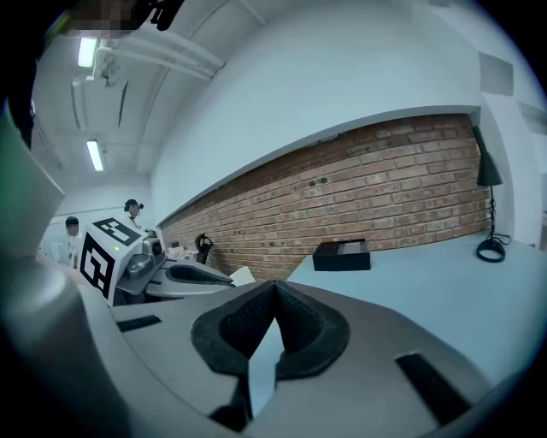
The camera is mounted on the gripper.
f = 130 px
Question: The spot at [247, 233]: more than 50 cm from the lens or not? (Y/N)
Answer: Y.

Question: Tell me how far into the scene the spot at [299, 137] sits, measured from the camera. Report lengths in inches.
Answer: 24.1

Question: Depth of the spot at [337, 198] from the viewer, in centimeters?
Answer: 68.7

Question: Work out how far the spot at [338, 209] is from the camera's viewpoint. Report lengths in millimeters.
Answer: 691

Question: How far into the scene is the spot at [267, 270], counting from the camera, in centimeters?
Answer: 103.3

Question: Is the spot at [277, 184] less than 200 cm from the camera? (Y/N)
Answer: Y.

